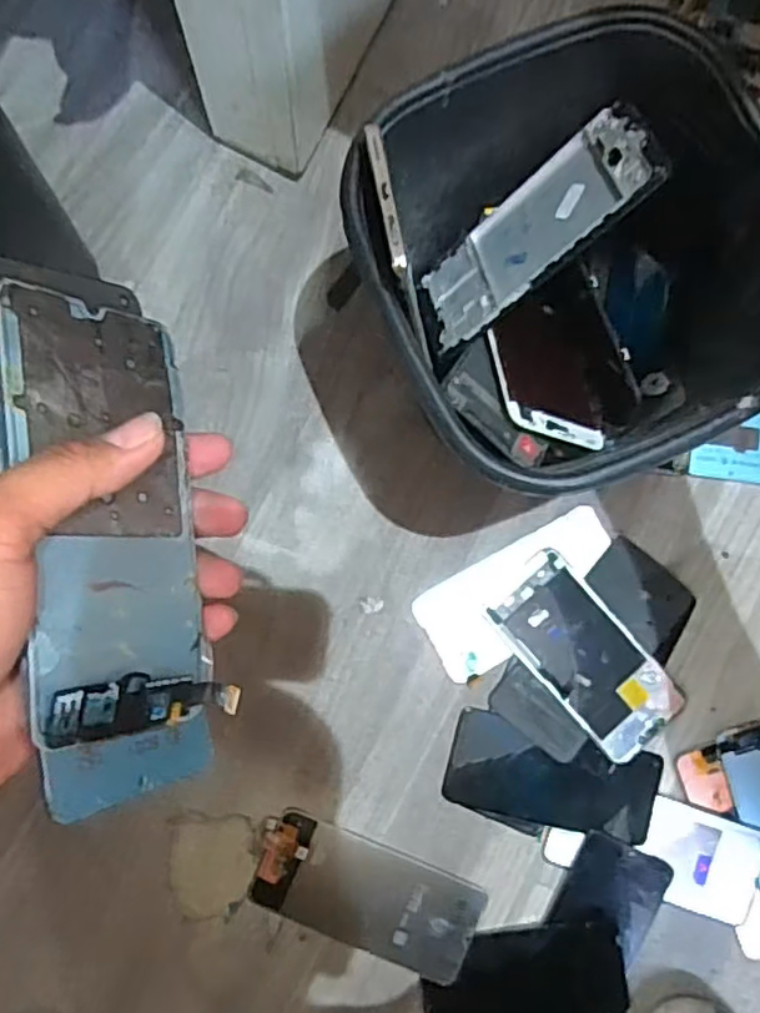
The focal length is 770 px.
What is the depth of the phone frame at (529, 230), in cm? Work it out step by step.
Opposite edges: (433, 310), (650, 132)
Physical span ≈ 16.1 cm
Apparent span = √((650 - 433)² + (310 - 132)²) = 281 px
Distance = focal length × physical span / apparent span = 770 × 16.1 / 281 = 44.1 cm
